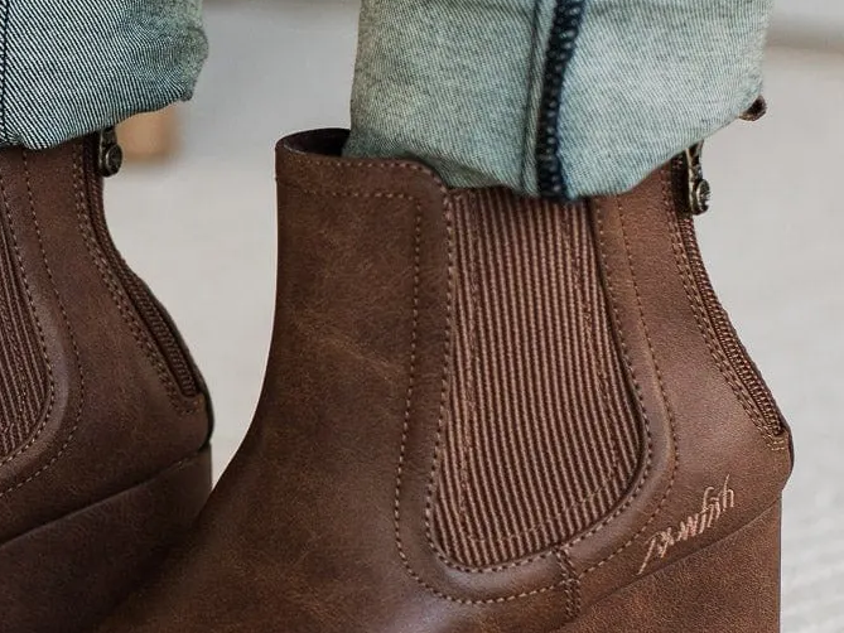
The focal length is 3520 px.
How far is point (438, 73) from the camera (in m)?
0.97
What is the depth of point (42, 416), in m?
1.07
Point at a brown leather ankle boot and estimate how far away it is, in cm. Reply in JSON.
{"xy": [415, 555], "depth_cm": 98.8}
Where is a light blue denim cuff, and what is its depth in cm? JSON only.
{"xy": [548, 72], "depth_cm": 95.0}
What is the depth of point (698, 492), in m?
1.01
